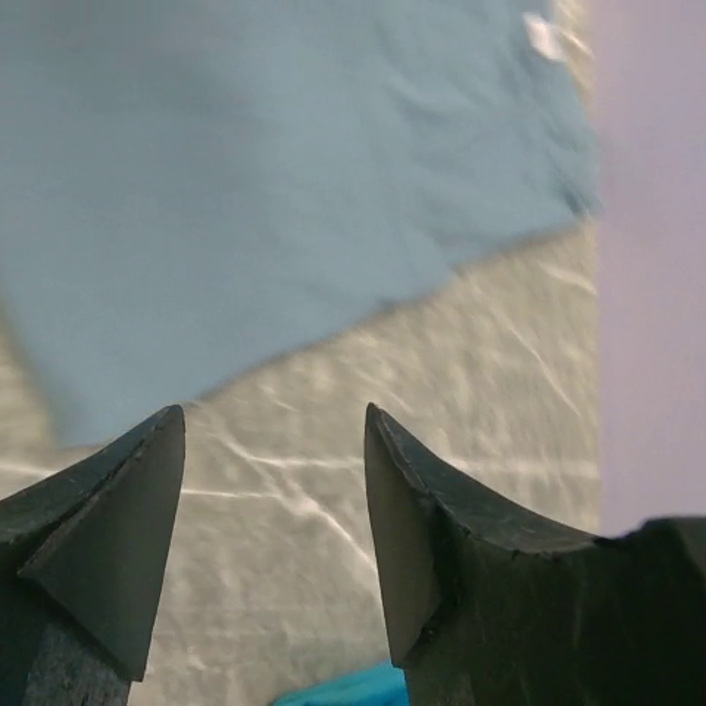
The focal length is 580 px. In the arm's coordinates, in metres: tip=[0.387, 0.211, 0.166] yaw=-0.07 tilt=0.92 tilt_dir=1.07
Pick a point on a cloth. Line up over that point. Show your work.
Cloth: at (194, 187)
Spot straight below the gripper: (135, 367)
Gap right in the picture ~ 0.031 m
Gap up in the picture ~ 0.090 m
Picture right, in the arm's axes = (cos(yaw), sin(yaw)) = (cos(-0.07), sin(-0.07)) = (0.998, -0.070)
Picture up, in the arm's axes = (-sin(yaw), cos(yaw)) = (0.070, 0.998)
Move = gap right * picture right + gap up * picture up = 0.031 * (0.998, -0.070) + 0.090 * (0.070, 0.998) = (0.037, 0.088) m
New position = tip + move = (0.387, 0.211) + (0.037, 0.088) = (0.424, 0.299) m
Distance to move = sqrt(0.037**2 + 0.088**2) = 0.095 m
Already lined up (within 0.02 m)? 0.095 >= 0.02, so no
